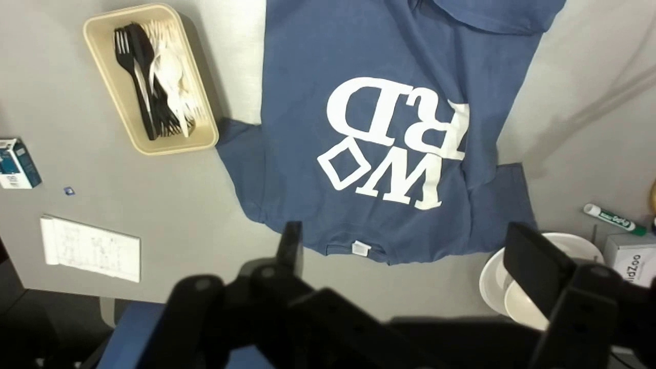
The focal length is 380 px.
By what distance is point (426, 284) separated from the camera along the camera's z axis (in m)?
0.813

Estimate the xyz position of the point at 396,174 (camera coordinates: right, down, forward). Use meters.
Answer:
(0.120, -0.019, 0.673)

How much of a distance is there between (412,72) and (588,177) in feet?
1.164

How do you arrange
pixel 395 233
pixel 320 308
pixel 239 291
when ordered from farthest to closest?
pixel 395 233 > pixel 239 291 > pixel 320 308

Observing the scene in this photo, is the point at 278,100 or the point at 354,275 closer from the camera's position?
the point at 278,100

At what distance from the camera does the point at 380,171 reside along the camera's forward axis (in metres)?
0.674

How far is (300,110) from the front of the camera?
63.3 cm

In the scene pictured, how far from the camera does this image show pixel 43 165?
0.737 metres

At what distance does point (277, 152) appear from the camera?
672 millimetres

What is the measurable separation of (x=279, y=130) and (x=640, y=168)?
607 mm

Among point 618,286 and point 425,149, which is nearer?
point 618,286

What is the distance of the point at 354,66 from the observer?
1.933 feet

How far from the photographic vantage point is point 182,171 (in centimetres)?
71.7

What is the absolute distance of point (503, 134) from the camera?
0.619 m

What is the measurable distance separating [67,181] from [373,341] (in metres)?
0.857

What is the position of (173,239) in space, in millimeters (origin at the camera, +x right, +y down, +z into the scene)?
(-334, 117, 809)

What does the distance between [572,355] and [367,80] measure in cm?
56.2
